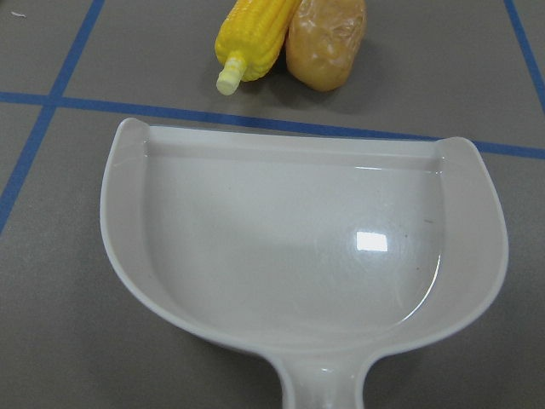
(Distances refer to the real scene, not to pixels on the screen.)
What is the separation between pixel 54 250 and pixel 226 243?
105 millimetres

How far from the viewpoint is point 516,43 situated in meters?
0.37

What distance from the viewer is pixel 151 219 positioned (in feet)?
0.84

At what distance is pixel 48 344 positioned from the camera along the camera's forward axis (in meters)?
0.22

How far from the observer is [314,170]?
0.28 meters

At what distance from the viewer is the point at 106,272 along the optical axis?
0.784ft

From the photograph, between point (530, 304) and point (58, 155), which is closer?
point (530, 304)

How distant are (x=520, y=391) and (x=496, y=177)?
0.15 m

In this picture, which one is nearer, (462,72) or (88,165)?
(88,165)

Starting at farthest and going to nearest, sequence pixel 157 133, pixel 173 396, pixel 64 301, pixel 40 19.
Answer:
pixel 40 19 → pixel 157 133 → pixel 64 301 → pixel 173 396

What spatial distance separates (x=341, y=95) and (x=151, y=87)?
0.500 feet

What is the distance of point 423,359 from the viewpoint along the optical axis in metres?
0.23

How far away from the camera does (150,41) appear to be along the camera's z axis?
339mm

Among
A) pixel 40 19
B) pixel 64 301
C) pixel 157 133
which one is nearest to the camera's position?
pixel 64 301

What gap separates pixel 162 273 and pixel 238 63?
16.2cm

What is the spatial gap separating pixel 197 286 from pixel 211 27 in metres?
0.24

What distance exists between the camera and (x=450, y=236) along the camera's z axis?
0.855 feet

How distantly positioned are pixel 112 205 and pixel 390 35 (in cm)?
28.7

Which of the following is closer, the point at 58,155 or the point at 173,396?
the point at 173,396

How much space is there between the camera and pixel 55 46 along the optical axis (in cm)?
32.8

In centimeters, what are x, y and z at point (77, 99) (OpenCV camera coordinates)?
(-14.9, -8.2, 30.3)

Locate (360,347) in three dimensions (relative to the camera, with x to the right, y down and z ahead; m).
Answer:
(0.049, 0.078, 0.221)

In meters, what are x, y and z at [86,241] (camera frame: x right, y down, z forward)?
(-0.116, 0.022, 0.247)
